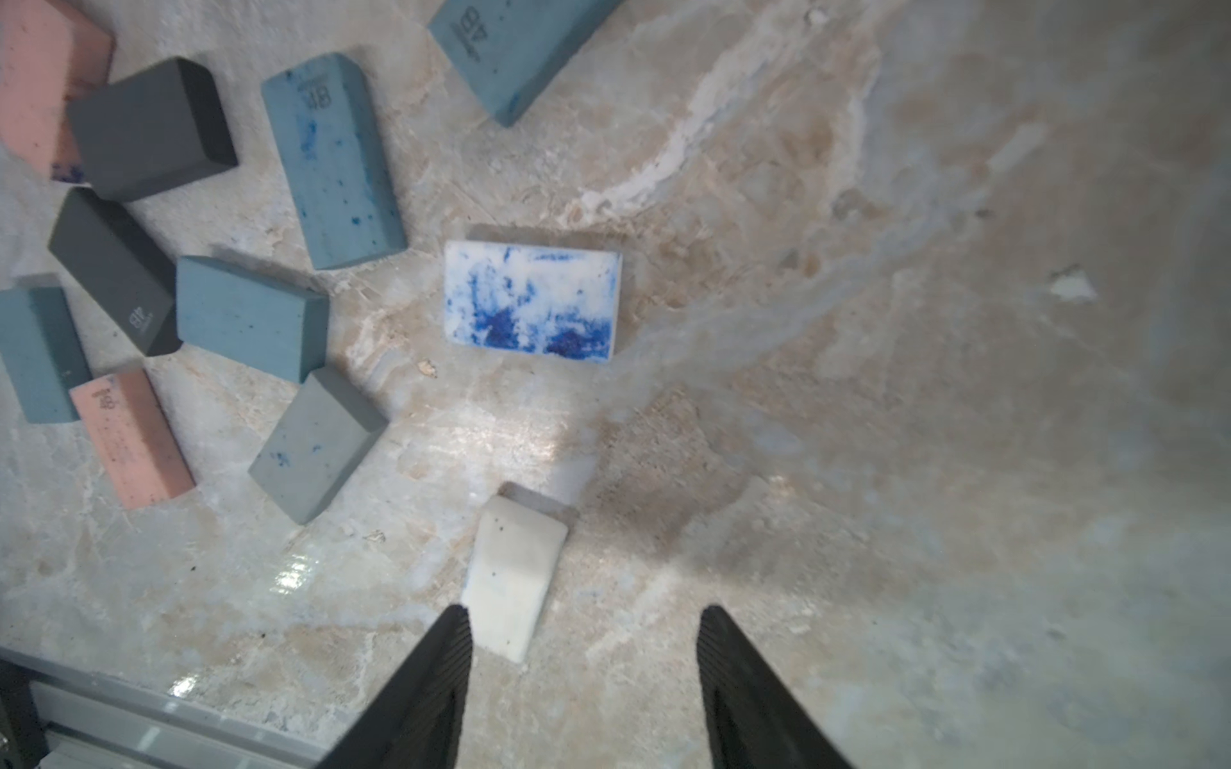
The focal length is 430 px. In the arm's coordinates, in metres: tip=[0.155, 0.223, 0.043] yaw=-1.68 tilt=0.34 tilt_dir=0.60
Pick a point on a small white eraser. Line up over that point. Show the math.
Small white eraser: at (519, 540)
Where the gripper would land: (616, 545)
Error right in the picture ≈ -0.026 m
Error up in the picture ≈ 0.003 m
Picture right, in the arm's axes = (cos(yaw), sin(yaw)) = (cos(-1.68), sin(-1.68)) = (-0.109, -0.994)
Picture up, in the arm's axes = (-sin(yaw), cos(yaw)) = (0.994, -0.109)
Move = error right * picture right + error up * picture up = -0.026 * (-0.109, -0.994) + 0.003 * (0.994, -0.109) = (0.006, 0.026) m
New position = tip + move = (0.155, 0.223) + (0.006, 0.026) = (0.161, 0.249) m
Distance to move = sqrt(0.006^2 + 0.026^2) = 0.027 m
Already lined up (within 0.02 m)? 0.027 >= 0.02, so no
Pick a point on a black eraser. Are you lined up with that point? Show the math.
Black eraser: at (151, 134)
Where the gripper would land: (616, 545)
Error right in the picture ≈ -0.128 m
Error up in the picture ≈ 0.107 m
Picture right, in the arm's axes = (cos(yaw), sin(yaw)) = (cos(-1.68), sin(-1.68)) = (-0.109, -0.994)
Picture up, in the arm's axes = (-sin(yaw), cos(yaw)) = (0.994, -0.109)
Move = error right * picture right + error up * picture up = -0.128 * (-0.109, -0.994) + 0.107 * (0.994, -0.109) = (0.120, 0.116) m
New position = tip + move = (0.155, 0.223) + (0.120, 0.116) = (0.275, 0.339) m
Distance to move = sqrt(0.120^2 + 0.116^2) = 0.167 m
Lined up (within 0.02 m)? 0.167 >= 0.02, so no
